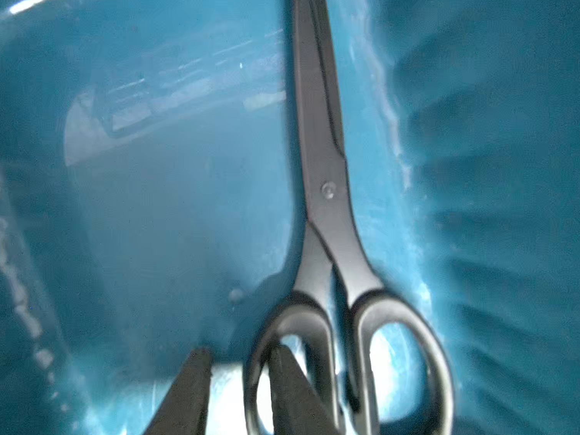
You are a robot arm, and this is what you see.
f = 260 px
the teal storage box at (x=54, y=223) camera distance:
7.7 cm
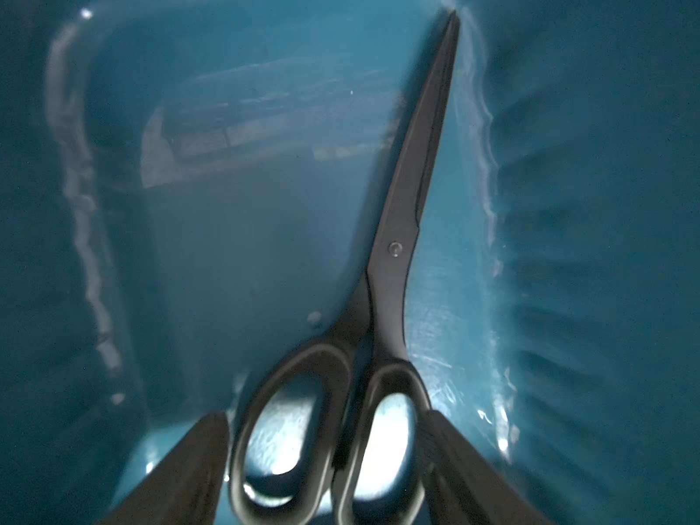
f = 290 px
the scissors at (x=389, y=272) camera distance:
10.9 cm
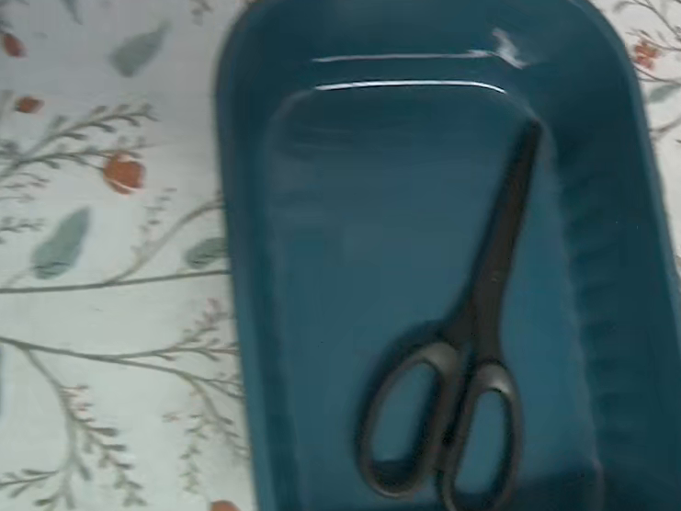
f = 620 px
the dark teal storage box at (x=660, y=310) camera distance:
23.3 cm
